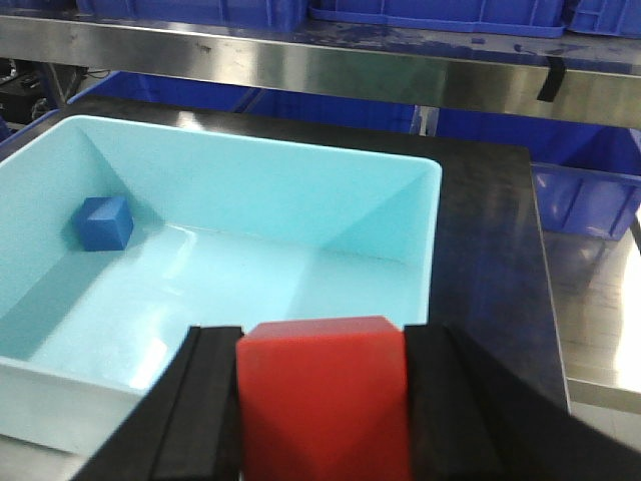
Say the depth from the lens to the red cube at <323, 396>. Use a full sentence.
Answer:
From the viewpoint of this photo, the red cube at <323, 396> is 9.4 cm away.
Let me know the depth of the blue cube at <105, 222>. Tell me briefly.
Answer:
The depth of the blue cube at <105, 222> is 41.8 cm.
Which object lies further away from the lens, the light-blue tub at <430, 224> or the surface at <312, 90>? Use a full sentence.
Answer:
Looking at the light-blue tub at <430, 224> and the surface at <312, 90>, the one further back is the surface at <312, 90>.
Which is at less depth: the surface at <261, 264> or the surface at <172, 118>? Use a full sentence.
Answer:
Checking the surface at <261, 264> against the surface at <172, 118>, the one with less depth is the surface at <261, 264>.
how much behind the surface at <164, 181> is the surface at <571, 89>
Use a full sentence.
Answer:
How much farther the surface at <571, 89> is than the surface at <164, 181> from the camera: 9.3 cm.
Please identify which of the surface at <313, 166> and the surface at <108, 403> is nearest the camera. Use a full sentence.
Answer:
Of the surface at <313, 166> and the surface at <108, 403>, the one in front from the camera's view is the surface at <108, 403>.
